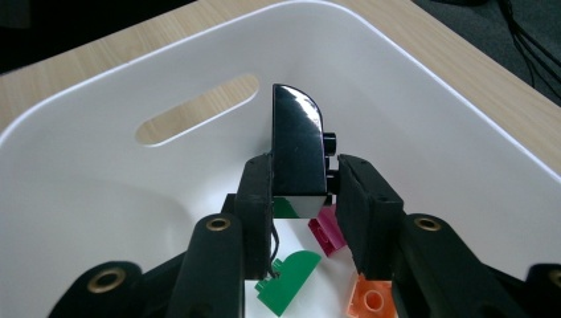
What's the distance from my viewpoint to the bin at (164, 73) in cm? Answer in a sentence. As far as I can tell, the bin at (164, 73) is 14.5cm from the camera.
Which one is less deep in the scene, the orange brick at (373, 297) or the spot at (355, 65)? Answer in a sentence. The orange brick at (373, 297) and the spot at (355, 65) differ in depth, and the closer of them is the spot at (355, 65).
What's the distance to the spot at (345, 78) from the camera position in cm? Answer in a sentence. In camera coordinates, the spot at (345, 78) has a depth of 17.9cm.
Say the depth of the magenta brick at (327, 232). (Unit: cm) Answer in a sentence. Measured from the camera, the magenta brick at (327, 232) is 21.4cm away.
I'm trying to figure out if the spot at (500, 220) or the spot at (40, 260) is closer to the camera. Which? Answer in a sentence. Comparing the spot at (500, 220) and the spot at (40, 260), the smaller distance from the camera belongs to the spot at (40, 260).
